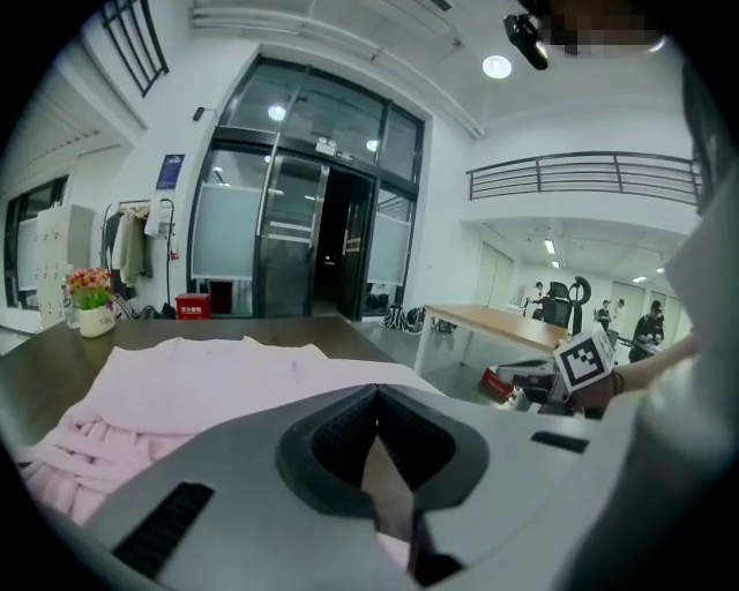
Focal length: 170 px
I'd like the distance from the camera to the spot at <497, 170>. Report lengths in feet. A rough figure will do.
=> 9
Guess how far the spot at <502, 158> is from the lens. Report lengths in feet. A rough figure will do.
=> 9
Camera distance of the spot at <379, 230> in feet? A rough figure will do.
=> 10
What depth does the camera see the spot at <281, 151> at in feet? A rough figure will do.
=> 6
